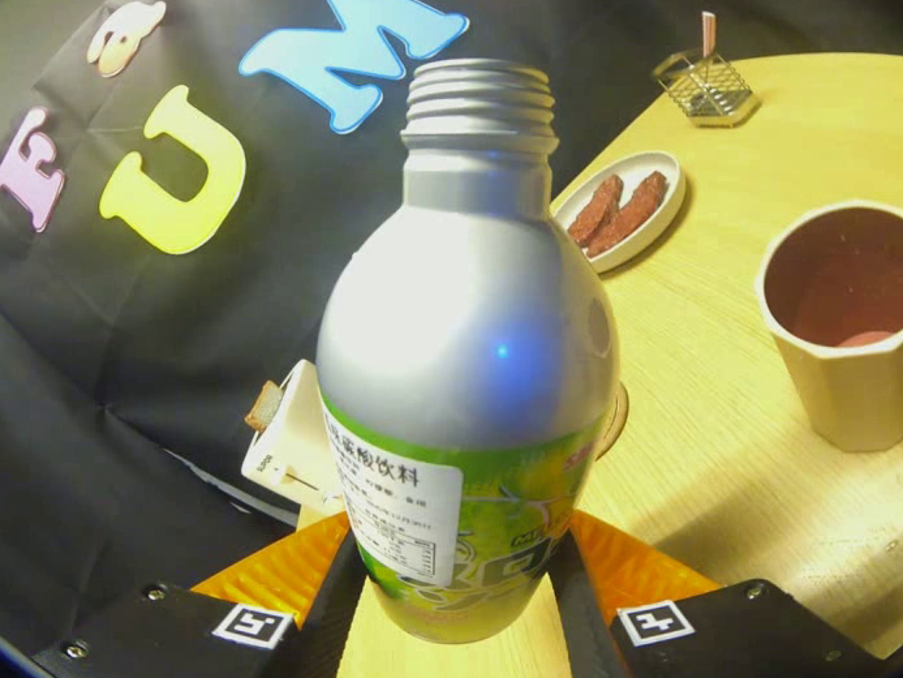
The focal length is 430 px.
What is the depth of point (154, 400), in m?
0.779
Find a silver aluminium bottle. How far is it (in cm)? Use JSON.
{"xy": [467, 340], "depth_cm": 6.8}
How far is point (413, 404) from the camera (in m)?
0.070
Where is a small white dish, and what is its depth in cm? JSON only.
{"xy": [643, 230], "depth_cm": 39.5}
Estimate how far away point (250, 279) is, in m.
0.720
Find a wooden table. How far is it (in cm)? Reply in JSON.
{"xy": [760, 484], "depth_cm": 18.7}
